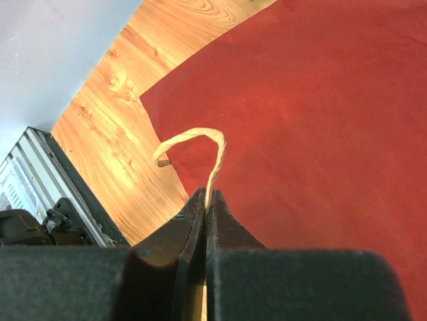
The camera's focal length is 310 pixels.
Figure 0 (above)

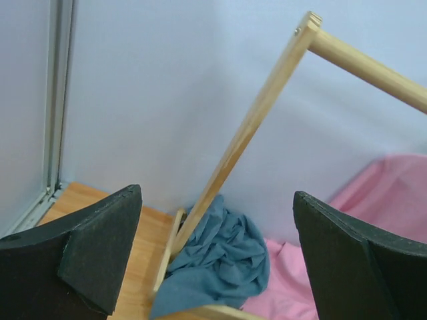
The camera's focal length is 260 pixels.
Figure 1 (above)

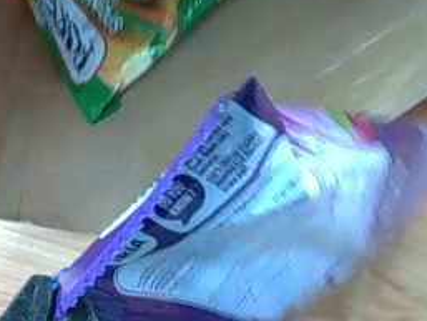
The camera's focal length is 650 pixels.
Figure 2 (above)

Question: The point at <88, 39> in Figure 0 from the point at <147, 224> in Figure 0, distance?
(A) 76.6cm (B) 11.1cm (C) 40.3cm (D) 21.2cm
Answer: (C)

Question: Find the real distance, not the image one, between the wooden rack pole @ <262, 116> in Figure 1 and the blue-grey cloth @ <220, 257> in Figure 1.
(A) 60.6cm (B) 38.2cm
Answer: (B)

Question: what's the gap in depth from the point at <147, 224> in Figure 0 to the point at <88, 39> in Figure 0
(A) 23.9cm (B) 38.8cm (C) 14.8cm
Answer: (C)

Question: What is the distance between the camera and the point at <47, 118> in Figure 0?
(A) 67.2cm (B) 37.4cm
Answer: (A)

